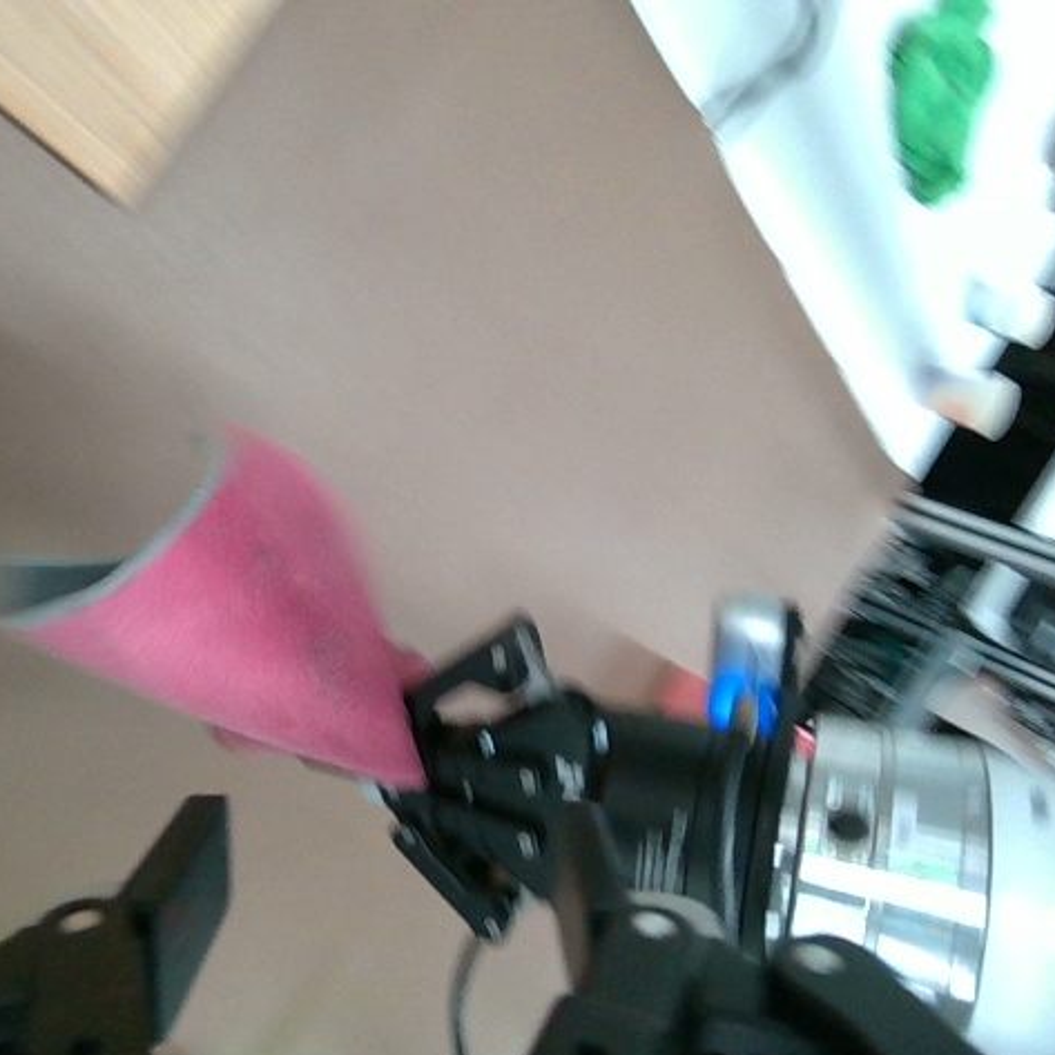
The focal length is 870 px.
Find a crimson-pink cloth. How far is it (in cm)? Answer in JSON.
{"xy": [244, 623], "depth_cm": 25.5}
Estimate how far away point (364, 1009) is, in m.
0.904
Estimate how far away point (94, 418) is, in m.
0.515
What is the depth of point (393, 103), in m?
0.552
